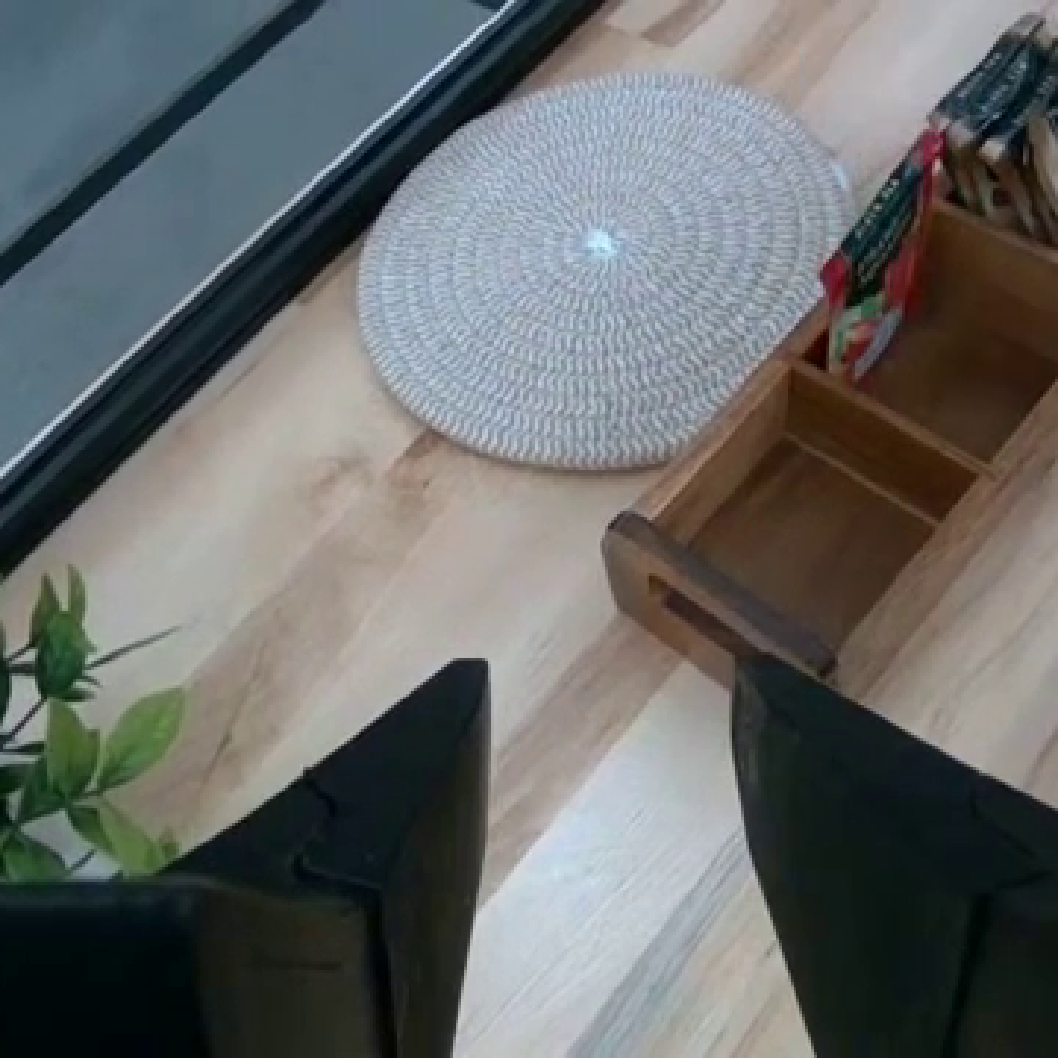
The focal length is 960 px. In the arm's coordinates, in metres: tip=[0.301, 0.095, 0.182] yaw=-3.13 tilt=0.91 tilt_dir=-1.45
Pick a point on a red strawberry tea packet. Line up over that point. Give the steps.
Red strawberry tea packet: at (871, 277)
Spot straight below the gripper: (660, 950)
Offset right in the image ≈ 0.076 m
Offset up in the image ≈ 0.169 m
Image right, in the arm's axes = (cos(yaw), sin(yaw)) = (cos(-3.13), sin(-3.13)) = (-1.000, -0.012)
Image up, in the arm's axes = (-sin(yaw), cos(yaw)) = (0.012, -1.000)
Move = offset right × image right + offset up × image up = 0.076 × (-1.000, -0.012) + 0.169 × (0.012, -1.000) = (-0.074, -0.170) m
Goal = tip + move = (0.301, 0.095) + (-0.074, -0.170) = (0.227, -0.075) m
Distance to move = √((-0.074)² + (-0.170)²) = 0.185 m
Lined up to begin with (within 0.02 m)? 0.185 ≥ 0.02, so no
